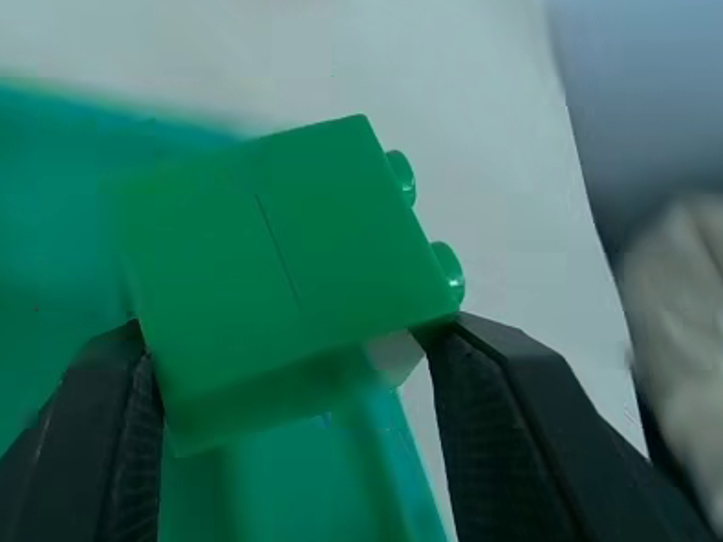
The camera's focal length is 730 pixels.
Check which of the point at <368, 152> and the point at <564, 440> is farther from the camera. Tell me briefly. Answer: Probably the point at <368, 152>.
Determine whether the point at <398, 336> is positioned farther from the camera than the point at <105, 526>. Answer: Yes
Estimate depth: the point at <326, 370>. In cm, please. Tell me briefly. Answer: Looks like 9.6 cm.
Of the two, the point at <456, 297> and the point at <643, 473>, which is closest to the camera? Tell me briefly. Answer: The point at <643, 473>, I think.
